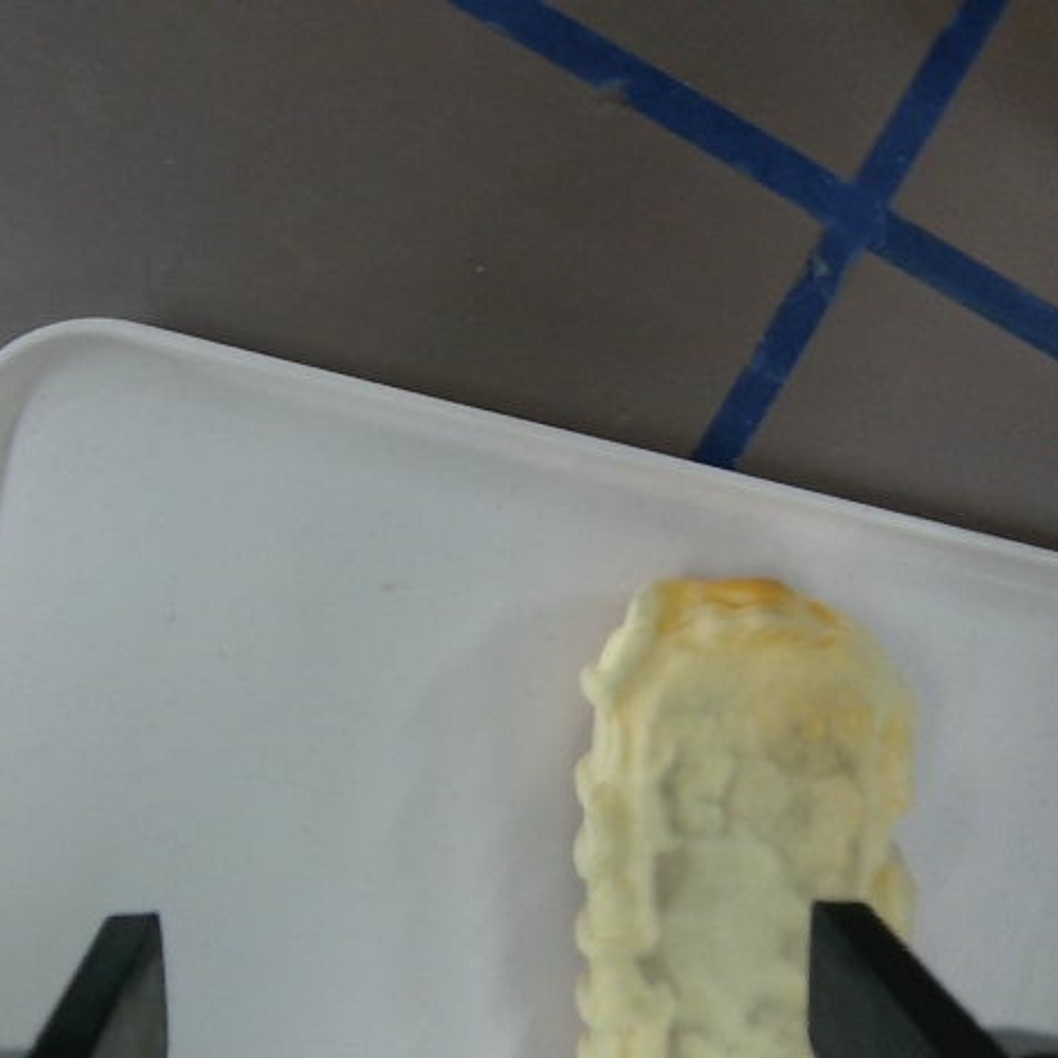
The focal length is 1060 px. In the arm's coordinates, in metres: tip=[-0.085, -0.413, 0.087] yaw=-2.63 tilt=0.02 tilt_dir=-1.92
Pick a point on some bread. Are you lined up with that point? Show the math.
Bread: pixel (744, 776)
Going straight down, the gripper lands at: (446, 756)
Error right in the picture ≈ 0.059 m
Error up in the picture ≈ 0.005 m
Picture right, in the arm's axes = (cos(yaw), sin(yaw)) = (cos(-2.63), sin(-2.63)) = (-0.872, -0.490)
Picture up, in the arm's axes = (-sin(yaw), cos(yaw)) = (0.490, -0.872)
Move = error right × picture right + error up × picture up = 0.059 × (-0.872, -0.490) + 0.005 × (0.490, -0.872) = (-0.049, -0.033) m
Goal = tip + move = (-0.085, -0.413) + (-0.049, -0.033) = (-0.134, -0.446) m
Distance to move = √((-0.049)² + (-0.033)²) = 0.059 m
Lined up (within 0.02 m)? 0.059 ≥ 0.02, so no
